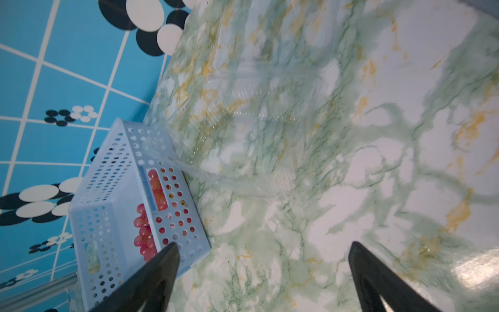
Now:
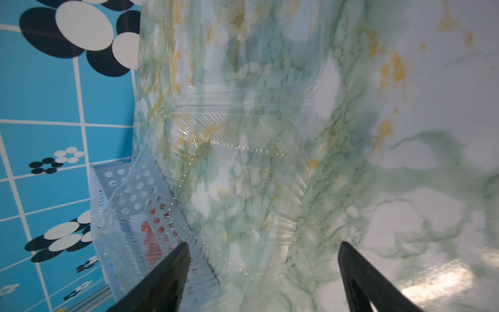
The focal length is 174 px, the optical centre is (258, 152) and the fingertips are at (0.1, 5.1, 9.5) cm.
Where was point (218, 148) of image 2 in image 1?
[239, 118]
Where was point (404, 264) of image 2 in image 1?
[370, 191]
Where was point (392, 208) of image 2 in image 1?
[364, 152]
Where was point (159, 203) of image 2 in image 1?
[168, 167]
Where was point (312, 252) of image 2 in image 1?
[307, 195]
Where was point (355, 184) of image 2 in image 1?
[343, 138]
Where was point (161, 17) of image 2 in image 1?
[210, 19]
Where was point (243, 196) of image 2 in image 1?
[255, 157]
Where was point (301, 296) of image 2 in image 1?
[292, 237]
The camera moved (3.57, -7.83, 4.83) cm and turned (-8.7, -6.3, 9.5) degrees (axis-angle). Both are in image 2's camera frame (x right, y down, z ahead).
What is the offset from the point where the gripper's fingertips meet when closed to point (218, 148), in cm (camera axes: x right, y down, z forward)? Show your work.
Same point in image 1: (239, 118)
Lens distortion: small
With the camera's turn undone = (239, 118) rotated by (8.7, 6.3, -9.5) degrees = (250, 92)
Disparity in y = 92 - 148 = -56 px
Pixels from centre = 92 - 152 = -60 px
Depth = (focal length * move down - pixels from centre * move ahead) / disparity = (174 * (-7.83) - (-60) * 4.83) / (-56) = (-1362.42 - (-289.8)) / (-56) = -1072.62 / (-56) = 19.2 cm
Right of the camera = (x - centre x) * depth / focal length = (218 - 258) * 19.2 / 174 = -4.4 cm
Down from the camera = (y - centre y) * depth / focal length = (148 - 152) * 19.2 / 174 = -0.4 cm
From the fingertips = (right, down, depth) - fingertips = (-4.4, -0.4, 19.2) - (0.1, 5.1, 9.5) = (-4.5, -5.5, 9.7) cm
Is that point where the fingertips would close? no
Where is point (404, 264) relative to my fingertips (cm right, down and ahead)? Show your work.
Same point in image 1: (370, 191)
Lens distortion: small
With the camera's turn undone = (370, 191) rotated by (8.7, 6.3, -9.5) degrees = (400, 144)
Disparity in y = 144 - 264 = -120 px
Pixels from centre = 144 - 152 = -8 px
Depth = (focal length * move down - pixels from centre * move ahead) / disparity = (174 * (-7.83) - (-8) * 4.83) / (-120) = (-1362.42 - (-38.64)) / (-120) = -1323.78 / (-120) = 11.0 cm
Right of the camera ≈ 9.2 cm
Down from the camera ≈ 6.6 cm
From the fingertips = (right, down, depth) - fingertips = (9.2, 6.6, 11.0) - (0.1, 5.1, 9.5) = (9.1, 1.5, 1.5) cm
Is that point where the fingertips would close? no
